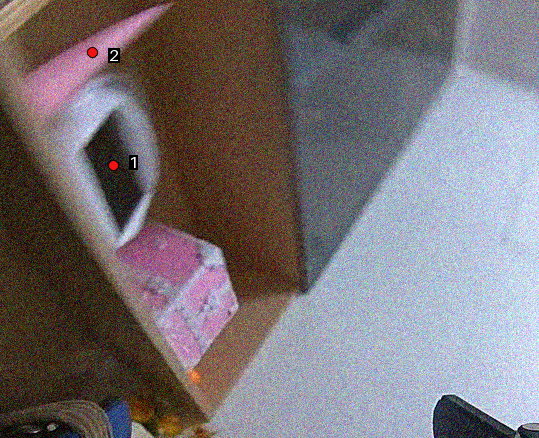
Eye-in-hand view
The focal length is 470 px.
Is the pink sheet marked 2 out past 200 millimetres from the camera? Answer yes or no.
Yes

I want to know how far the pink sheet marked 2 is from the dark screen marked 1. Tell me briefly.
Around 168 millimetres.

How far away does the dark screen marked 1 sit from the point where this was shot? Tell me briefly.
537 millimetres from the camera.

